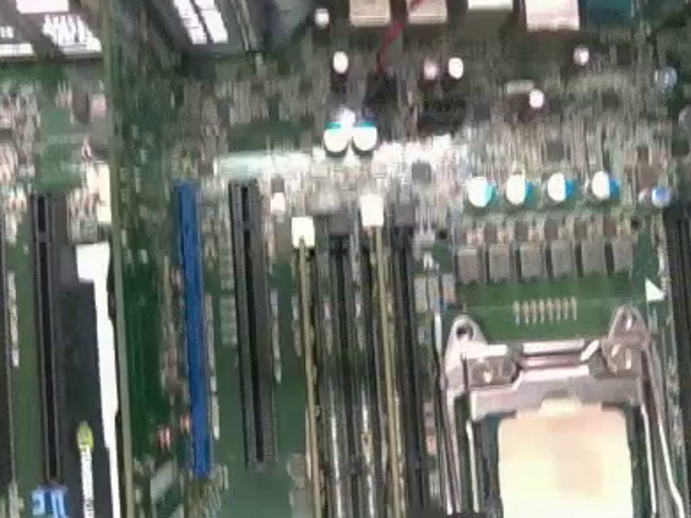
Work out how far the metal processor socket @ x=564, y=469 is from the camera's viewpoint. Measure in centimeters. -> ~21.7 cm
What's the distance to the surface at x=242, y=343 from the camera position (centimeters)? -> ~22.6 cm
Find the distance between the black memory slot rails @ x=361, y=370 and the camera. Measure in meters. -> ~0.225 m
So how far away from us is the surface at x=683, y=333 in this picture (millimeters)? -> ~226 mm
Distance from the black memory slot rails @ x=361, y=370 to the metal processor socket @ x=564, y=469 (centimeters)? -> ~7.2 cm
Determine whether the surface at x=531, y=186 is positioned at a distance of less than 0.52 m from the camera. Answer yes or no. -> Yes
